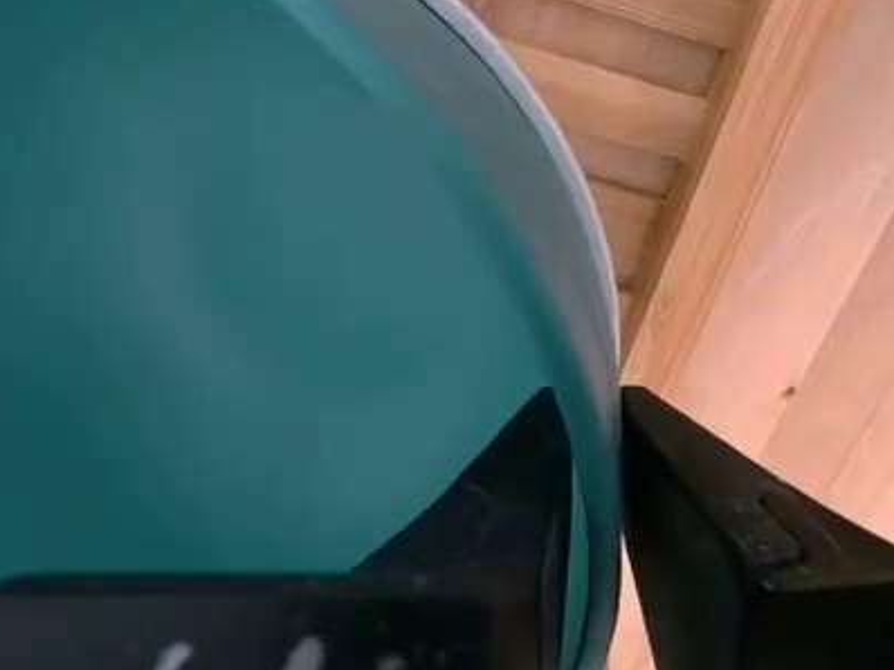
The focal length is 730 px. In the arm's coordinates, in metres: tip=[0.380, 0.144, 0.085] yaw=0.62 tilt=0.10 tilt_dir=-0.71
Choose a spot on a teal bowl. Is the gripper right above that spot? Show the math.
Teal bowl: at (158, 320)
Going straight down, the gripper lands at: (572, 223)
Offset right in the picture ≈ -0.087 m
Offset up in the picture ≈ -0.003 m
Picture right, in the arm's axes = (cos(yaw), sin(yaw)) = (cos(0.62), sin(0.62)) = (0.814, 0.581)
Picture up, in the arm's axes = (-sin(yaw), cos(yaw)) = (-0.581, 0.814)
Move = offset right * picture right + offset up * picture up = -0.087 * (0.814, 0.581) + (-0.003) * (-0.581, 0.814) = (-0.069, -0.053) m
Goal = tip + move = (0.380, 0.144) + (-0.069, -0.053) = (0.311, 0.091) m
Length of the move = sqrt((-0.069)^2 + (-0.053)^2) = 0.087 m
Lined up (within 0.02 m)? 0.087 >= 0.02, so no
